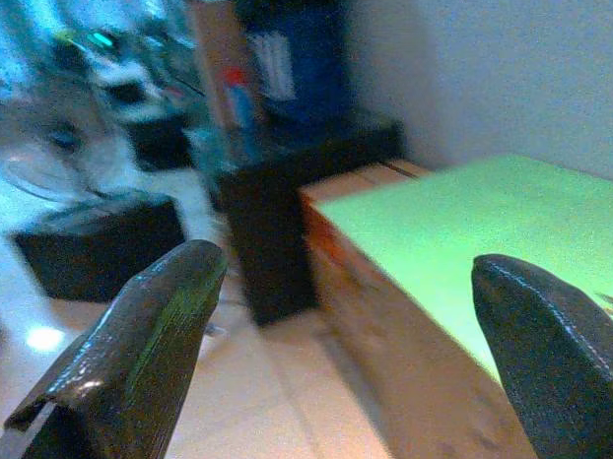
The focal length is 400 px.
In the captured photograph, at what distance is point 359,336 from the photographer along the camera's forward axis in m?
0.861

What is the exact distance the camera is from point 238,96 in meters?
1.123

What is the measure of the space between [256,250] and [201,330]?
896mm

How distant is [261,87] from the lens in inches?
44.43

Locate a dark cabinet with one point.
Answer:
[280, 202]

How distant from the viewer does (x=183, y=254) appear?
0.092 m

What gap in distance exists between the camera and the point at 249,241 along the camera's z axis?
0.965 meters

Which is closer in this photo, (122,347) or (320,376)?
(122,347)

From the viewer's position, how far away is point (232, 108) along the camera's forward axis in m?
1.143

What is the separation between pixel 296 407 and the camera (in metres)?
0.904

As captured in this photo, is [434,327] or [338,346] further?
[338,346]

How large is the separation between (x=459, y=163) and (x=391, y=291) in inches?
19.19

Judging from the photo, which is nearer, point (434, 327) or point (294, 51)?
point (434, 327)

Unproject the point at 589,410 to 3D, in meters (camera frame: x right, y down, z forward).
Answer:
(0.044, 0.028, 0.061)

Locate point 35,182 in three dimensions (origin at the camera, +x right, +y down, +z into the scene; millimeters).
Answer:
(-807, -139, 1192)

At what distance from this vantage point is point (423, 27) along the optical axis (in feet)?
2.769

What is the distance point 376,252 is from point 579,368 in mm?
470

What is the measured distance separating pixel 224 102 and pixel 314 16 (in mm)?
338
